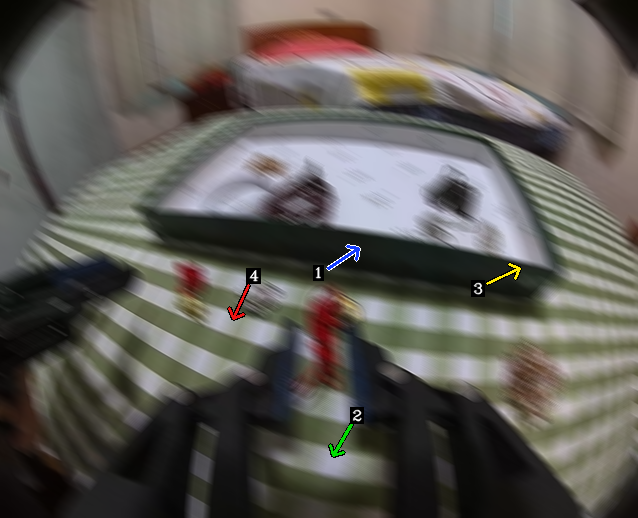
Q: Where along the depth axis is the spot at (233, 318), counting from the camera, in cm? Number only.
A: 13.8
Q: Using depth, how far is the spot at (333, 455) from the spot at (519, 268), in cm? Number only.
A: 13.8
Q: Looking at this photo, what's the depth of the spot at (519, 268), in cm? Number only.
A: 10.6
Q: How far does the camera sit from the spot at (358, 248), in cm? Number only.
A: 13.4
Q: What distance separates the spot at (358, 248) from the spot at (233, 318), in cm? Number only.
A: 8.4
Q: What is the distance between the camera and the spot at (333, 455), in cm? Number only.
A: 8.8
